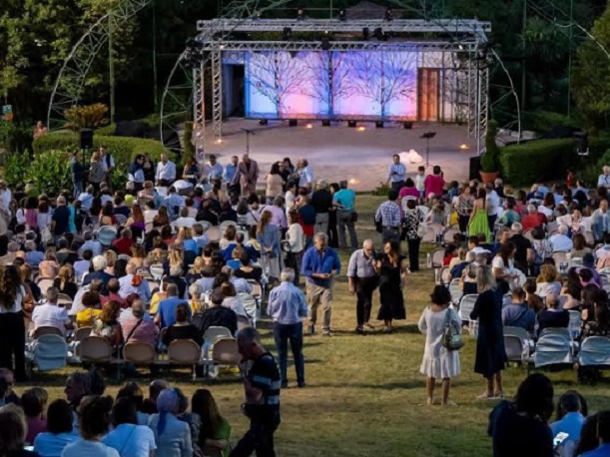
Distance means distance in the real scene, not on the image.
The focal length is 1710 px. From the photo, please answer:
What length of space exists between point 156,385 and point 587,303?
7.34 meters

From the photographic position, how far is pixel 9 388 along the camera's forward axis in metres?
12.7

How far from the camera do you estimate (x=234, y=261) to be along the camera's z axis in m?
21.3

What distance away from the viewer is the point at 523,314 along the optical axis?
1810 cm

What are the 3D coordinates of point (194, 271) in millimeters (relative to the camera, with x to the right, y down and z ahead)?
(-1319, 517, 20402)

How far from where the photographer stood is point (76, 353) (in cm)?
1780

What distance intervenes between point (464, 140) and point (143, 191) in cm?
1369

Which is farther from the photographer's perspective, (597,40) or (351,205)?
(597,40)

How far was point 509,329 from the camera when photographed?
1787 centimetres

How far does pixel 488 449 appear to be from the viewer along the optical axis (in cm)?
1509

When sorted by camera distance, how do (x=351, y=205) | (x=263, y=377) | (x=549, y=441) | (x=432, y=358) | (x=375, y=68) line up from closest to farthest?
(x=549, y=441), (x=263, y=377), (x=432, y=358), (x=351, y=205), (x=375, y=68)

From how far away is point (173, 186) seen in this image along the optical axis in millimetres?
27401

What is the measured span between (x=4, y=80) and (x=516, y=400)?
3205 centimetres

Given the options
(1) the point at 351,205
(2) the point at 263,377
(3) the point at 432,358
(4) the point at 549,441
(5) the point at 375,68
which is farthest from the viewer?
(5) the point at 375,68

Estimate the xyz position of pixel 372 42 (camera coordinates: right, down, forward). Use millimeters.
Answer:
(1551, -4253, 39072)

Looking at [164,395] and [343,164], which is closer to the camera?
[164,395]

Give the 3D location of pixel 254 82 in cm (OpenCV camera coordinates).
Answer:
(-125, -359, 4206)

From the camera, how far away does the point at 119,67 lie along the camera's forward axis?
138 feet

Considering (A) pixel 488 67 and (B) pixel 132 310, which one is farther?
(A) pixel 488 67

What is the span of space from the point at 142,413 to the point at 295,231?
39.1 ft

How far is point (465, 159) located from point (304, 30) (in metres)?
4.51

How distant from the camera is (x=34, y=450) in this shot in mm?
10735

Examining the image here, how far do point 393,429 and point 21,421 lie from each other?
6349 millimetres
